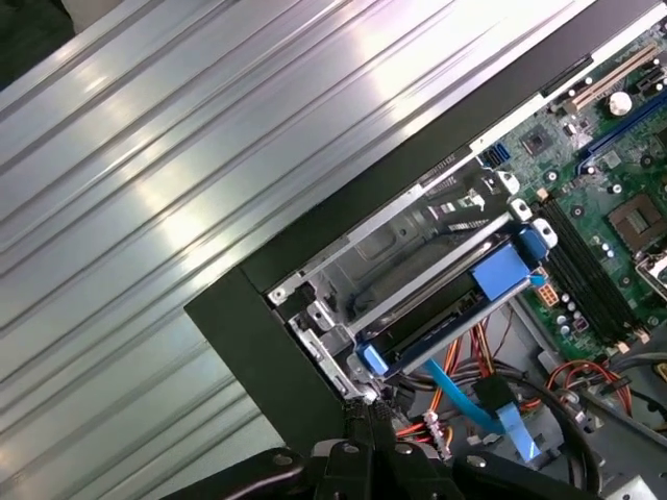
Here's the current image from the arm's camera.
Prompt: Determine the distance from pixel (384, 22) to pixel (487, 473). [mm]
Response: 383 mm

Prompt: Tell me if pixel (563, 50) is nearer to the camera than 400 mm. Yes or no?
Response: yes

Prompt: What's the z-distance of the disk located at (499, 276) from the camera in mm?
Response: 224 mm

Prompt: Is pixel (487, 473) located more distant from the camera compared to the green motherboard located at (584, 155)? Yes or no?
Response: no

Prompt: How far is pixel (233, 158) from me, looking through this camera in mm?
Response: 382 mm

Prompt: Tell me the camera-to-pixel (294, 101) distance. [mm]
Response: 379 mm

